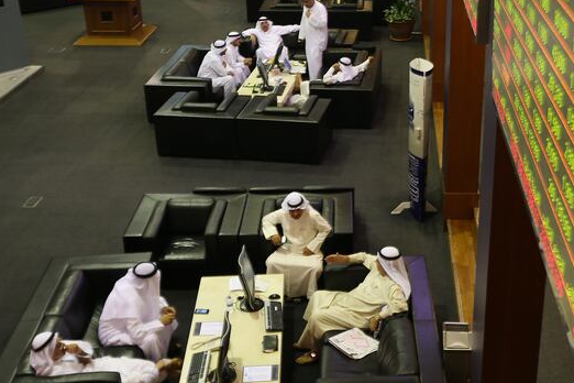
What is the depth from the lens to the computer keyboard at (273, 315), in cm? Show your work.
Edges: (274, 299), (275, 332)
Actual size across the view: about 26.5 cm
Size in the image = sqrt((275 - 274)^2 + (332 - 299)^2) = 33 px
Focal length: about 780 px
Distance = focal length * actual size / size in the image = 780 * 26.5 / 33 = 626.4 cm
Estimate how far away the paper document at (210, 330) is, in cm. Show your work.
Edges: (193, 326), (223, 327)
Actual size across the view: about 23.5 cm
Size in the image = sqrt((223 - 193)^2 + (327 - 326)^2) = 30 px
Distance = focal length * actual size / size in the image = 780 * 23.5 / 30 = 611.0 cm
